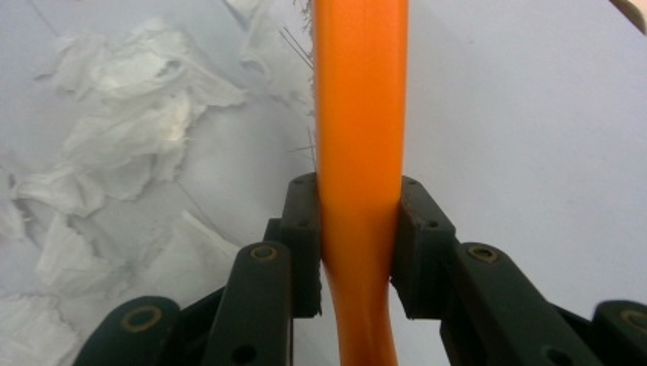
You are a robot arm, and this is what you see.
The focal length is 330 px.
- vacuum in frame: nope
